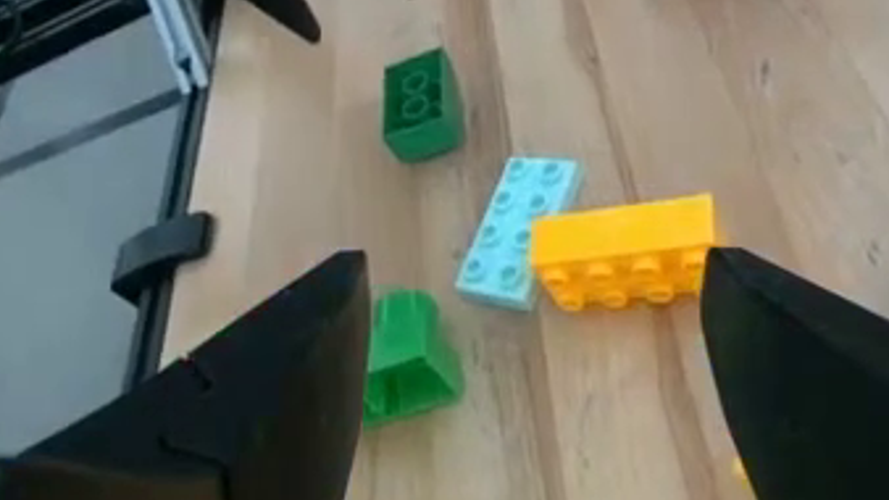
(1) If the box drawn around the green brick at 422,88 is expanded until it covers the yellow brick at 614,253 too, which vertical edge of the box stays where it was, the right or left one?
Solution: left
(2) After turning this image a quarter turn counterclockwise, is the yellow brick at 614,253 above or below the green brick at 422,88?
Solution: above
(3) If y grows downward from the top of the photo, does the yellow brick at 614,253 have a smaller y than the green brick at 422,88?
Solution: no
